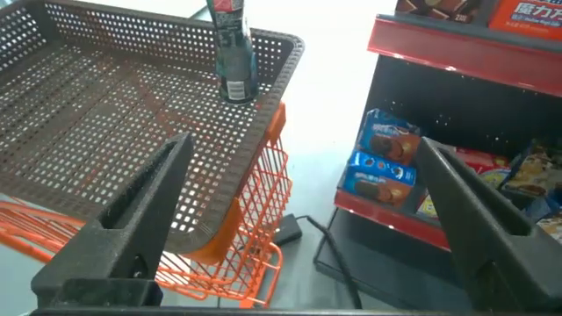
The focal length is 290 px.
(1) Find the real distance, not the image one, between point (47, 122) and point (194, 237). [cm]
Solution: About 34.6cm apart.
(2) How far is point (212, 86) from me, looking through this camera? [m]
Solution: Its depth is about 0.467m.
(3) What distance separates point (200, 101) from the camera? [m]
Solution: The depth is 0.444m.
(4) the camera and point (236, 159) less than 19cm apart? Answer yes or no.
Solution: no
